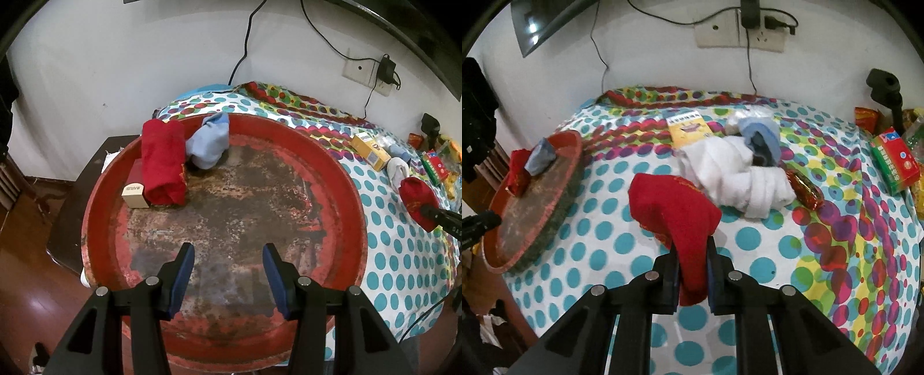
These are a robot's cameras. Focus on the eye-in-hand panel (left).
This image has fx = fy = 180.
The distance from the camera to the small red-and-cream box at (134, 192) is 18.0 centimetres.
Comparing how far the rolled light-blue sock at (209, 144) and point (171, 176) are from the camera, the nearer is point (171, 176).
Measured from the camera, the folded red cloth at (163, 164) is 17.5 centimetres away.
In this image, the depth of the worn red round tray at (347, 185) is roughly 18.6 centimetres.
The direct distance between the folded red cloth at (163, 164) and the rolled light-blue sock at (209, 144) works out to 6.3 centimetres.
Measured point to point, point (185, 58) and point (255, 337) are 54.1 centimetres apart.
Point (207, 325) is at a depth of 13.0 centimetres.
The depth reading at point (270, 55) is 30.8 centimetres.
